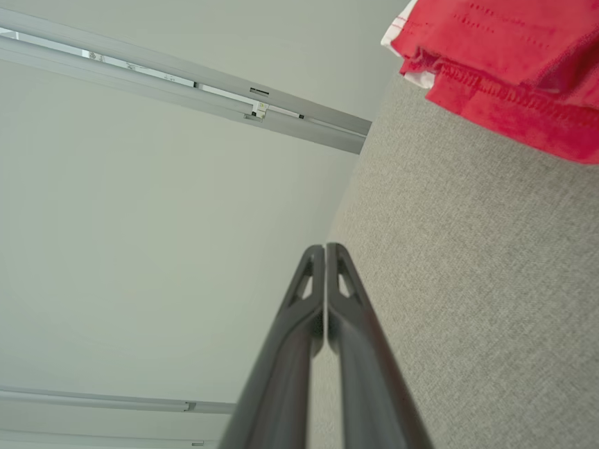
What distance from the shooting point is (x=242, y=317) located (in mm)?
959

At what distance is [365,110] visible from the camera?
68.6 centimetres

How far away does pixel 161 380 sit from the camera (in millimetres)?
1057

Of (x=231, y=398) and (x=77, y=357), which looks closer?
(x=77, y=357)

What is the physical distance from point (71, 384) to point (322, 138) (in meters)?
1.001

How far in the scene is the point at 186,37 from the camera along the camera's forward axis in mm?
595

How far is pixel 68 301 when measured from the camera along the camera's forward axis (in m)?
0.849

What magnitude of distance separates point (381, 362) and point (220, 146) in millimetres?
683

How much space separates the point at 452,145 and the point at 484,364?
136 mm

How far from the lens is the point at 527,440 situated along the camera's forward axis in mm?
139

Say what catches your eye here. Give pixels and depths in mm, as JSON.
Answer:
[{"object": "garment", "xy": [529, 48], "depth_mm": 97}]

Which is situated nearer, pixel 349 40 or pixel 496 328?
pixel 496 328

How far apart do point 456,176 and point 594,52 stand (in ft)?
0.419

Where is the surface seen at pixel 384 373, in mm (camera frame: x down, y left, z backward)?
(28, -16, -63)

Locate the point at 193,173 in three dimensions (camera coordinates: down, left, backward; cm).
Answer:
(-10.5, 22.0, -72.2)

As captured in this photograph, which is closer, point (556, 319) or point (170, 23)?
point (556, 319)

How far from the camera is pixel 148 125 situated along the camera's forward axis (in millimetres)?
662

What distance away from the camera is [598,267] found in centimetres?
12.6
